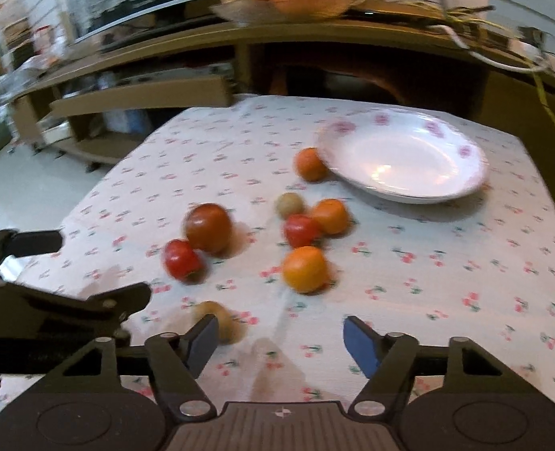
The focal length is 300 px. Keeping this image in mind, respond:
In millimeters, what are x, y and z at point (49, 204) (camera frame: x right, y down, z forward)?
(-841, -98, 859)

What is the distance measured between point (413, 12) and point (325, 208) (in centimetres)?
47.0

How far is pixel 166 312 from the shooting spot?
212 millimetres

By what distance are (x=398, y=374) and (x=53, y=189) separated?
1263mm

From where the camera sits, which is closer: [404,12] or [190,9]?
[404,12]

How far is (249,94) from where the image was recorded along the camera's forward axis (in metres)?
0.498

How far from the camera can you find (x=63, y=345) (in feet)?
0.313

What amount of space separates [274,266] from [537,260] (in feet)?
0.804

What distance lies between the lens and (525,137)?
0.343 meters

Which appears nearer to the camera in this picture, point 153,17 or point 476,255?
point 476,255

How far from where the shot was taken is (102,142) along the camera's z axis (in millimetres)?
801

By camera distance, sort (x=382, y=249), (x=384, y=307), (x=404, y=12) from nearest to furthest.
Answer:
1. (x=384, y=307)
2. (x=382, y=249)
3. (x=404, y=12)

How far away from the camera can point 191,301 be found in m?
0.218

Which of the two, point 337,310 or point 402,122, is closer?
point 337,310

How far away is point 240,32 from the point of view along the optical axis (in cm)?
39.6

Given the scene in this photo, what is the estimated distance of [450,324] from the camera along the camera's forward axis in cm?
17.4

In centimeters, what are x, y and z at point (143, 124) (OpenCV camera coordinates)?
(-36.9, -28.6, 73.4)

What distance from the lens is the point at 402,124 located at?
341 mm

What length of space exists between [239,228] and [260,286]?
68 millimetres

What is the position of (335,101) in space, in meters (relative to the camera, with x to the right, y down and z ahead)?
(0.093, -0.204, 0.450)

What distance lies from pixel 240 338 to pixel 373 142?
267mm

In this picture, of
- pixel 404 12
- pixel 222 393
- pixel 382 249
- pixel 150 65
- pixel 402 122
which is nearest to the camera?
pixel 222 393

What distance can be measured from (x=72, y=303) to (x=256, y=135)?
32.7 centimetres
